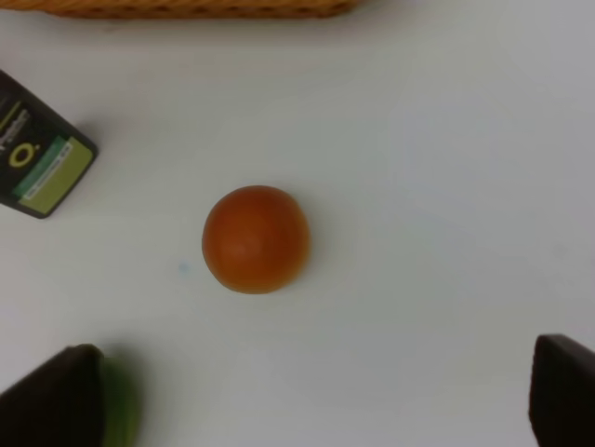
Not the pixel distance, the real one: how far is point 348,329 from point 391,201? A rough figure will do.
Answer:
9 centimeters
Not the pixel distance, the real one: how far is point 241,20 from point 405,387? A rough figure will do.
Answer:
27 centimeters
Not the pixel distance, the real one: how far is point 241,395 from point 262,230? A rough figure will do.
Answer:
11 centimeters
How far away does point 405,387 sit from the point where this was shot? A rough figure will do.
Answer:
34 centimeters
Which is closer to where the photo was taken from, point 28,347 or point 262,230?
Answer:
Point 262,230
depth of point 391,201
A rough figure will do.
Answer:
36 centimeters
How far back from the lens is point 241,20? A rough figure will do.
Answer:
40 centimeters
